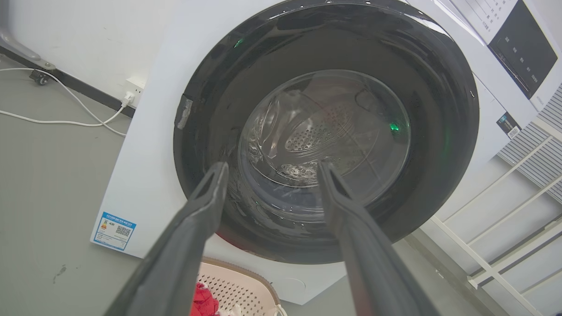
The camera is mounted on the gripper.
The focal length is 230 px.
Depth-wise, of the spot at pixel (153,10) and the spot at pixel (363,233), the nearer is the spot at pixel (363,233).
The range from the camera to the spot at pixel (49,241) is 479 mm.
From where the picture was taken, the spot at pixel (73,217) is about 546 mm away.
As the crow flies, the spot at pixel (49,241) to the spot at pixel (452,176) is 842 mm.
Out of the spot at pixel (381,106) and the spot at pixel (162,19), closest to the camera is the spot at pixel (381,106).
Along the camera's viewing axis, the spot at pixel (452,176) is 396 mm out.
